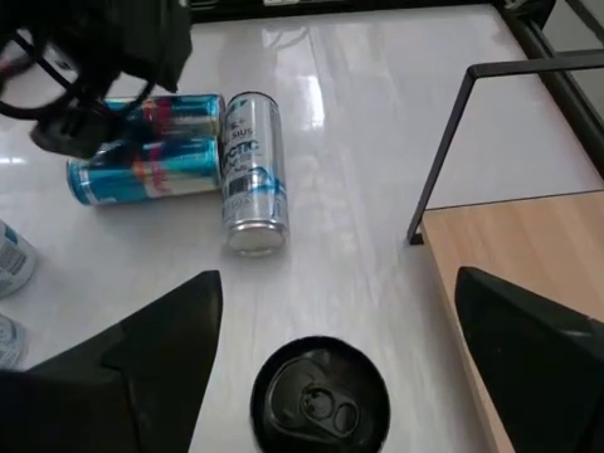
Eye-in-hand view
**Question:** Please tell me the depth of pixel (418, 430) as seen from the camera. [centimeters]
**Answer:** 29.4 cm

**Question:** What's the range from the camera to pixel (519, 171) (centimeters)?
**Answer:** 42.0 cm

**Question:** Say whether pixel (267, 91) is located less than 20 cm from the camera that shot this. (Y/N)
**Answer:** N

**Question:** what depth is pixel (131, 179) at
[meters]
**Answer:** 0.364 m

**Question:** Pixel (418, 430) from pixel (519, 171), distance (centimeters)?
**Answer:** 27.8 cm

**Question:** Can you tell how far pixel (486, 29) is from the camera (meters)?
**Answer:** 0.555 m

